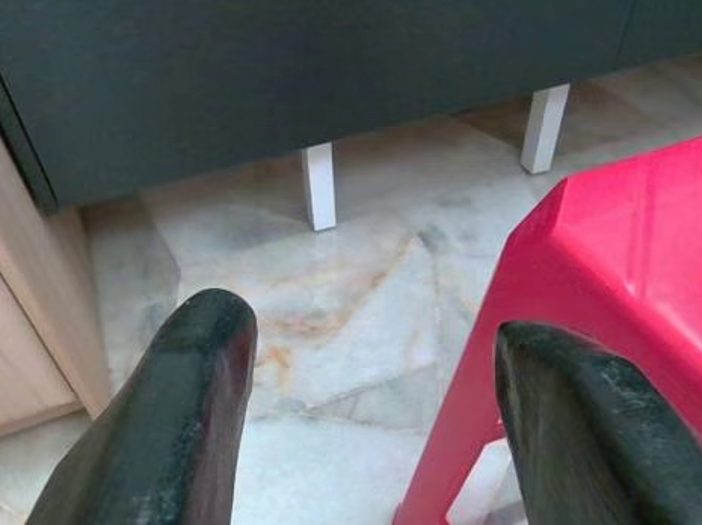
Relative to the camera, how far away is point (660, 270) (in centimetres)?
26.6

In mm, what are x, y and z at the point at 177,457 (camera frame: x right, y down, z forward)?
(-17, 19, 59)

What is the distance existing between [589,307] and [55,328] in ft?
1.628

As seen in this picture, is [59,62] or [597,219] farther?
[59,62]

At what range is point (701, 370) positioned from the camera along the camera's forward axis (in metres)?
0.232

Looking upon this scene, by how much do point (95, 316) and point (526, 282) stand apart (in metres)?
0.656

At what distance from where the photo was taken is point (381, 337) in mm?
821

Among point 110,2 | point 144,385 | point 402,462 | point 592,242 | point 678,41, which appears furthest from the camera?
point 678,41

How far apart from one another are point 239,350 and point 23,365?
0.588 m

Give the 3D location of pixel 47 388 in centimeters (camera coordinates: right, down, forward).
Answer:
(-31.5, 13.1, 61.8)

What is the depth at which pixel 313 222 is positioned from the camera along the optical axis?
0.967 meters

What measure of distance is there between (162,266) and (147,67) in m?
0.375

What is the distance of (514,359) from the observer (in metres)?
0.094

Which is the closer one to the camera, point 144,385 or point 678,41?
point 144,385

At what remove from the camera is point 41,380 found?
608mm

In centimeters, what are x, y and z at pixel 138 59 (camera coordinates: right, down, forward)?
(-21.2, -20.1, 61.3)

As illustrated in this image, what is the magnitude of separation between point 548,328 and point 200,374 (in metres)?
0.052

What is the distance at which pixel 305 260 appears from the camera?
0.931 meters

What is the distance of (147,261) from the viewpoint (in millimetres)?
932

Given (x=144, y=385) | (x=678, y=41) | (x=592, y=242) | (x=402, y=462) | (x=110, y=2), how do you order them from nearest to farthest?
1. (x=144, y=385)
2. (x=592, y=242)
3. (x=110, y=2)
4. (x=402, y=462)
5. (x=678, y=41)

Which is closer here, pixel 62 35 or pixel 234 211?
pixel 62 35

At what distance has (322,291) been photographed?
88.3 cm

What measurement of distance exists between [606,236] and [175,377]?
0.847 feet
